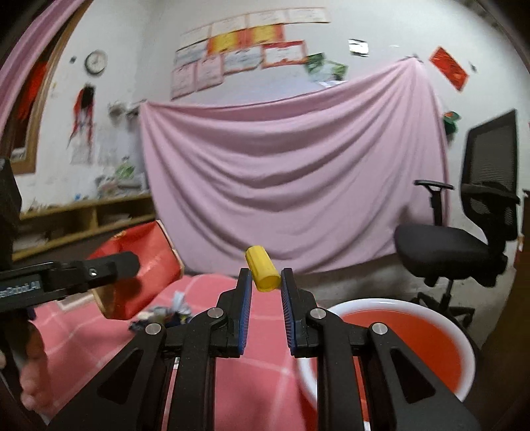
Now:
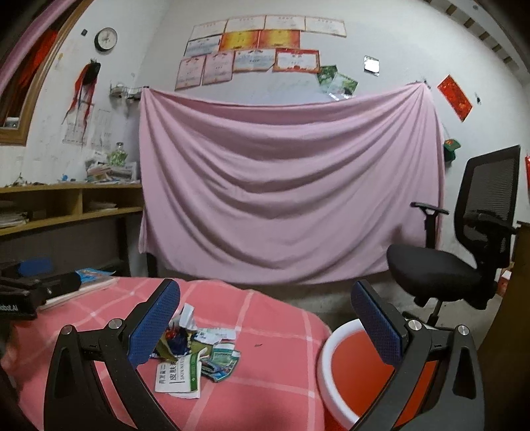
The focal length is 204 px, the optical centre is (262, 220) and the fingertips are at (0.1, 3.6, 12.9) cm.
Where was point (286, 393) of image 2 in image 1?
[262, 370]
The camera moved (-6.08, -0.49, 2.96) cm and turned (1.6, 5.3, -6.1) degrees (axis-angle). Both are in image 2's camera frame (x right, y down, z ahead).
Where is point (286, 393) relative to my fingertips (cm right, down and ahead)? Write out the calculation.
Same point in image 1: (262, 370)
Lens distortion: too large to triangulate
Estimated depth ≈ 15.1 cm
Right of the camera ≈ 2.4 cm
Down from the camera ≈ 17.6 cm
From the fingertips = (right, down, depth) - fingertips = (2.4, 17.6, 15.1) - (0.1, 3.6, 12.9) = (2.3, 14.0, 2.2) cm
Would the fingertips close on that exact spot? no
